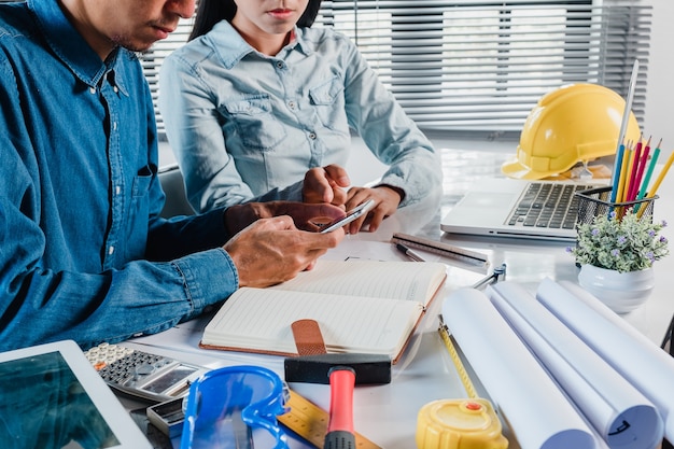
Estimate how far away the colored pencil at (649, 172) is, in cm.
114.6
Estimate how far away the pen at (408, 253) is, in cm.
124.3
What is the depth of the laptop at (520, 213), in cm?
147.2
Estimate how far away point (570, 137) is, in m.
1.748
